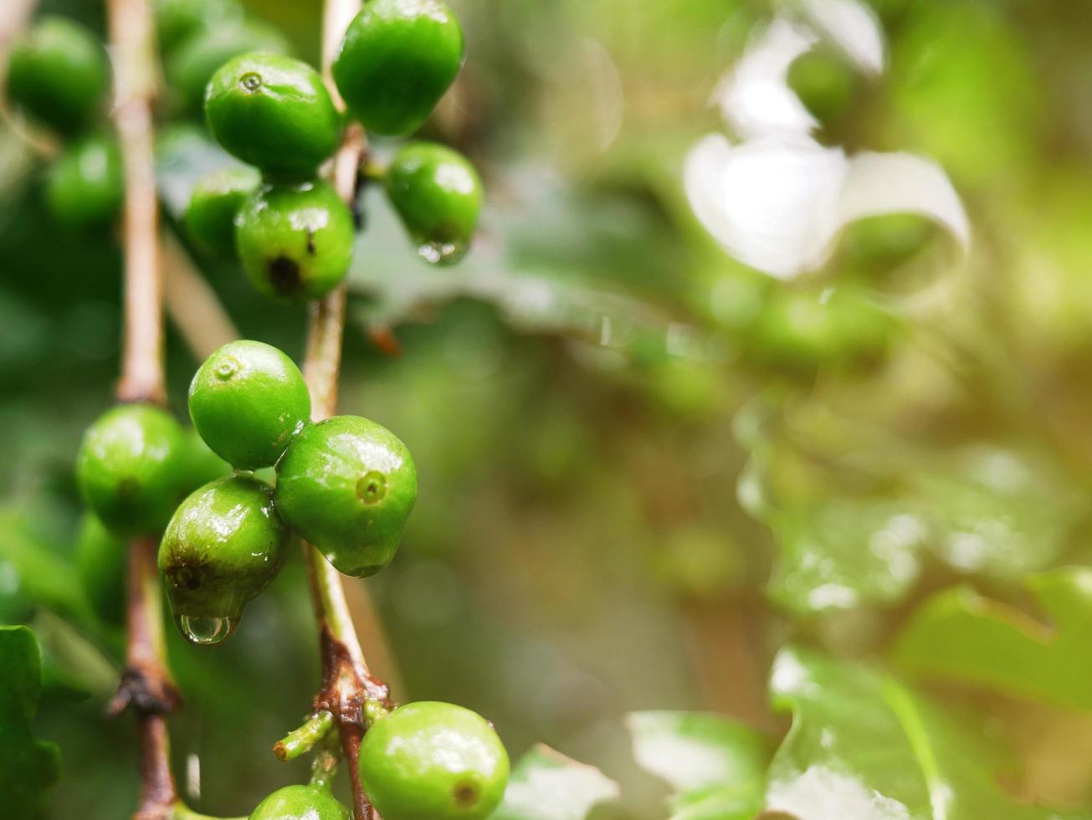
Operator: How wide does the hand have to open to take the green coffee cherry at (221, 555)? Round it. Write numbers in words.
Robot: One centimetre
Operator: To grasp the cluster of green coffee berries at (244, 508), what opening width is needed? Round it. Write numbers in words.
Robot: Three centimetres
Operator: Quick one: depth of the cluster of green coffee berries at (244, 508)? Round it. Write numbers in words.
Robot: Eleven centimetres
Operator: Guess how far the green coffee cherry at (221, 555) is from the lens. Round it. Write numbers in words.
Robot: Eleven centimetres
